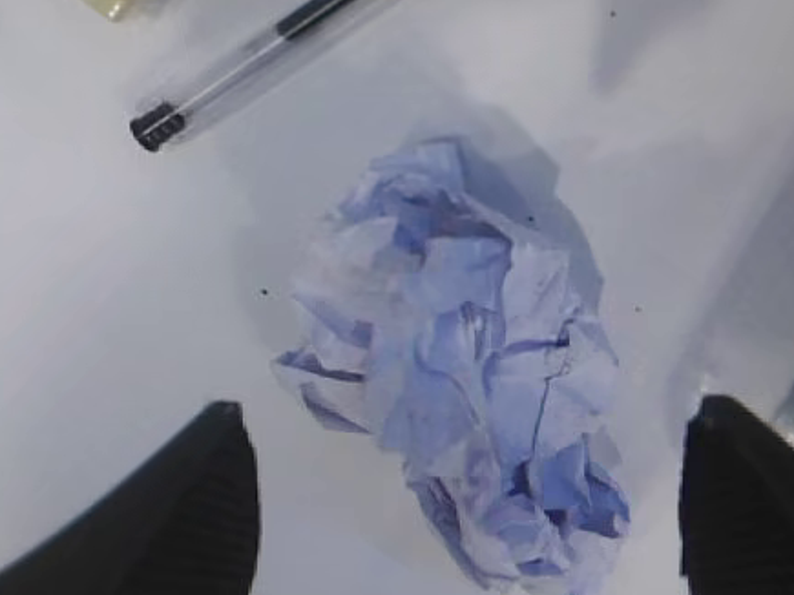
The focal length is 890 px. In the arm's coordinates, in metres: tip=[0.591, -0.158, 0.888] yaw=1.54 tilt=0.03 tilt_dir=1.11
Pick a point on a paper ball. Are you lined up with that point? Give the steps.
Paper ball: pixel (462, 347)
Going straight down, the gripper lands at: (453, 280)
Gap right in the image ≈ 0.001 m
Gap up in the image ≈ -0.007 m
Image right, in the arm's axes = (cos(yaw), sin(yaw)) = (cos(1.54), sin(1.54)) = (0.031, 1.000)
Image up, in the arm's axes = (-sin(yaw), cos(yaw)) = (-1.000, 0.031)
Move = gap right * image right + gap up * image up = 0.001 * (0.031, 1.000) + (-0.007) * (-1.000, 0.031) = (0.007, 0.001) m
Target = tip + move = (0.591, -0.158) + (0.007, 0.001) = (0.598, -0.157) m
Length of the move = sqrt(0.007^2 + 0.001^2) = 0.007 m
Lined up (within 0.02 m)? 0.007 < 0.02, so yes
